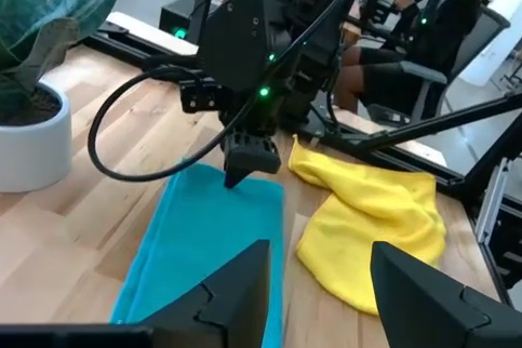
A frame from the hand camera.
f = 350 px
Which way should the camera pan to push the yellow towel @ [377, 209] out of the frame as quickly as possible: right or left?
Left.

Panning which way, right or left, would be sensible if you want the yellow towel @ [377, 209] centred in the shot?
Right.

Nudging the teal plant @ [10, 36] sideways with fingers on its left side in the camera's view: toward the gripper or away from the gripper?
Toward the gripper.

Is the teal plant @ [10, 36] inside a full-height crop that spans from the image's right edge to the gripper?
No.

